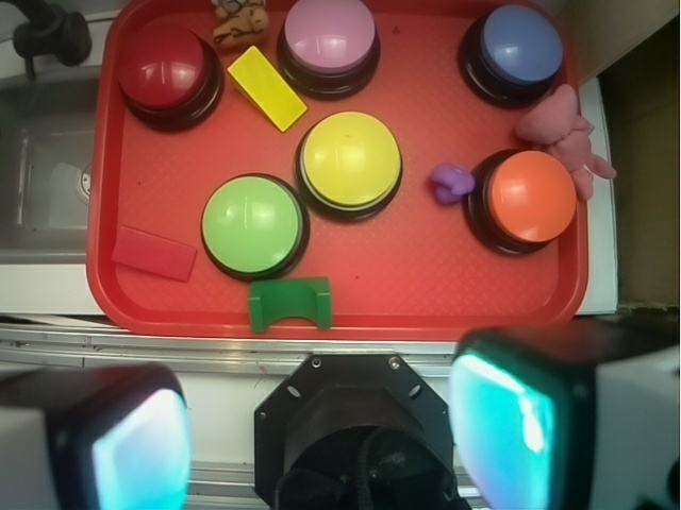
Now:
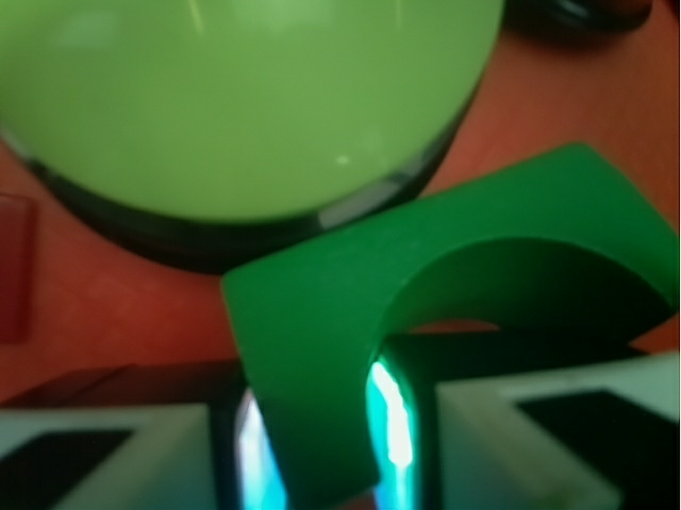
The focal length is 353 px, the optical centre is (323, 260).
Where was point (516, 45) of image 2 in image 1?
[329, 221]
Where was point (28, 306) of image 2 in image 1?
[190, 274]
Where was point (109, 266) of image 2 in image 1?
[211, 267]
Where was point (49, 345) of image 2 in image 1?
[193, 284]
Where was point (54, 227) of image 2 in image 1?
[200, 256]
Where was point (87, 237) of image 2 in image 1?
[208, 259]
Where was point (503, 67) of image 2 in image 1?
[323, 228]
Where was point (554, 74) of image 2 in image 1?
[341, 230]
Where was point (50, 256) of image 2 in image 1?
[198, 262]
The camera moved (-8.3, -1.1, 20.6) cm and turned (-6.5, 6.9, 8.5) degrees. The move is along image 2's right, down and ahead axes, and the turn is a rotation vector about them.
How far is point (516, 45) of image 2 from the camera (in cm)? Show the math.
Same point in image 1: (329, 221)
Lens distortion: too large to triangulate
Depth ~ 7.9 cm
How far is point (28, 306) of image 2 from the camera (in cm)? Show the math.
Same point in image 1: (190, 274)
Lens distortion: too large to triangulate
Depth ~ 6.6 cm
